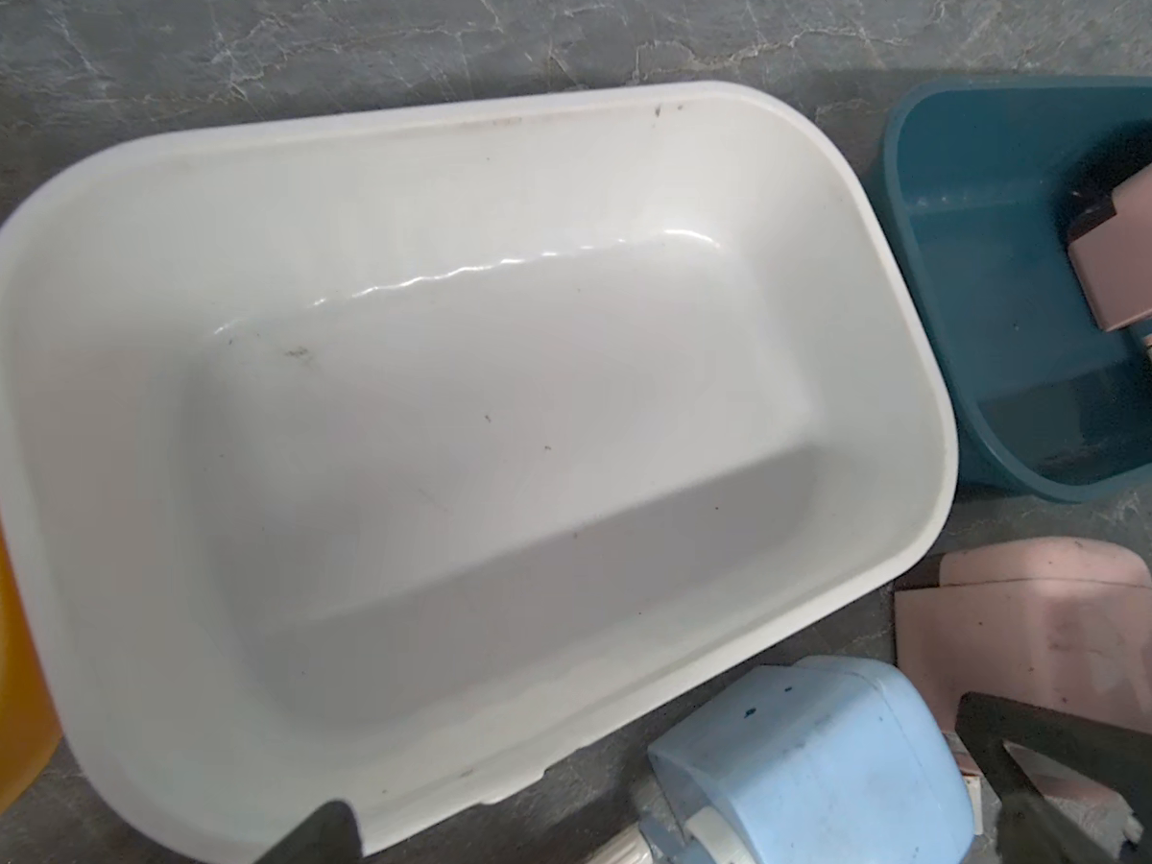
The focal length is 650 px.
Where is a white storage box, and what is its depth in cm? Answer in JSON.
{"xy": [463, 406], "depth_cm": 22.5}
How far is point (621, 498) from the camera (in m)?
0.238
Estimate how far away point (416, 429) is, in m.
0.218
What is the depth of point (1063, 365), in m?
0.336
